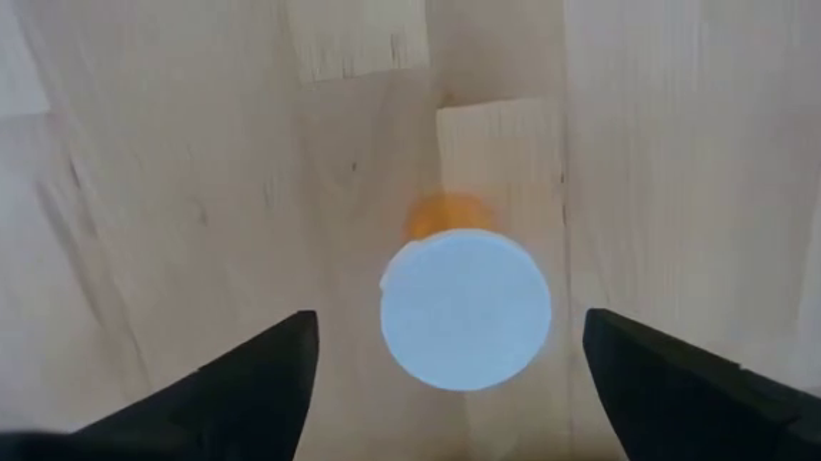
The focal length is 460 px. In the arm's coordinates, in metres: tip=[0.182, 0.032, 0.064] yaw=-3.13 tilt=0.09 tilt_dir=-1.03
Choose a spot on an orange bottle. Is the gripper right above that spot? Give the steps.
Orange bottle: at (464, 308)
Going straight down, the gripper lands at: (452, 314)
Error right in the picture: about 0.003 m
Error up in the picture: about 0.002 m
Picture right, in the arm's axes = (cos(yaw), sin(yaw)) = (cos(-3.13), sin(-3.13)) = (-1.000, -0.012)
Picture up, in the arm's axes = (-sin(yaw), cos(yaw)) = (0.012, -1.000)
Move = error right * picture right + error up * picture up = 0.003 * (-1.000, -0.012) + 0.002 * (0.012, -1.000) = (-0.003, -0.002) m
Target = tip + move = (0.182, 0.032) + (-0.003, -0.002) = (0.179, 0.030) m
Length of the move = sqrt((-0.003)^2 + (-0.002)^2) = 0.004 m
Lined up (within 0.02 m)? 0.004 < 0.02, so yes
